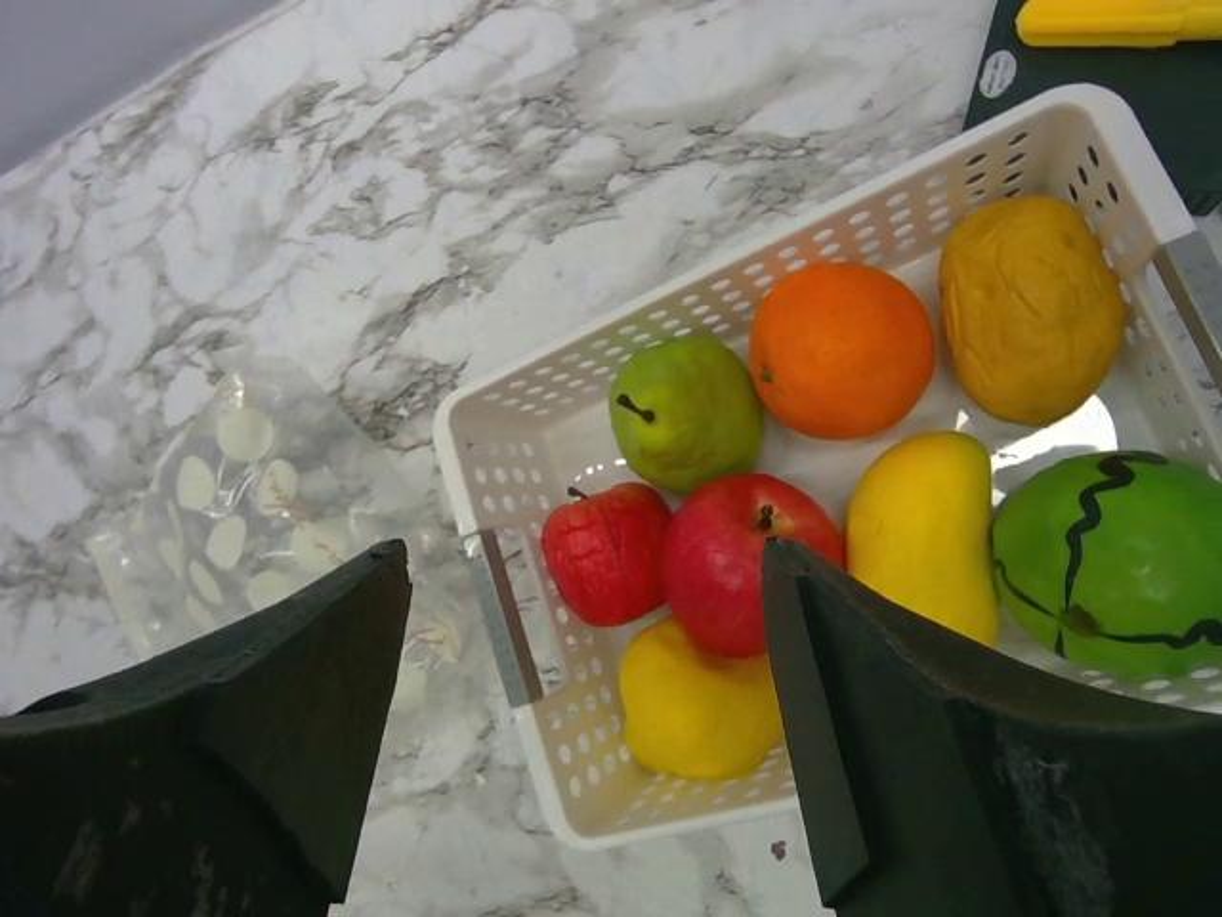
Using depth, how far is the green fruit @ <1110, 539> from the white slotted basket @ <524, 434>?
A. 58.4 cm B. 126.6 cm C. 12.4 cm D. 27.0 cm
=> D
Give me the longest visible dimension of the food @ <1033, 304>.
A. 8.6 cm B. 5.4 cm C. 13.7 cm
=> A
The white slotted basket or the food @ <1033, 304>: which one is nearer the camera?
A. the food B. the white slotted basket
=> A
How far from the camera would you say the green fruit @ <1110, 539> is?
A. 15.7 cm B. 36.7 cm C. 24.0 cm D. 56.2 cm
=> C
From the camera, how far is the yellow fruit @ <701, 715>?
A. 9.3 cm B. 56.9 cm C. 31.1 cm D. 17.0 cm
=> C
